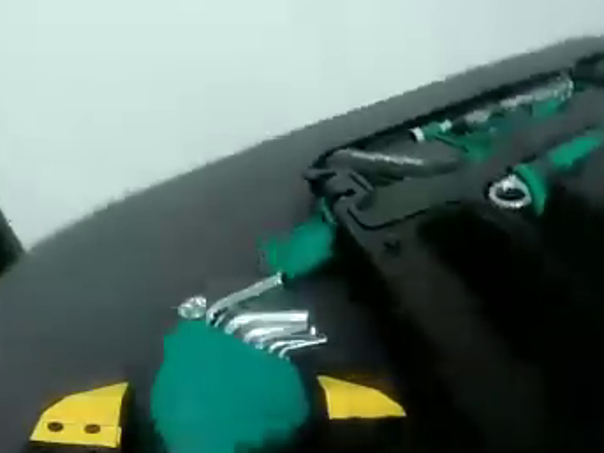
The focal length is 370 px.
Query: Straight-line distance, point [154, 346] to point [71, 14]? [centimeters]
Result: 49.3 cm
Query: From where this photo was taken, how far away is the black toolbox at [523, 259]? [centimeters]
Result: 10.4 cm
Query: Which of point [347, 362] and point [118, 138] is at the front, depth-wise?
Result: point [347, 362]
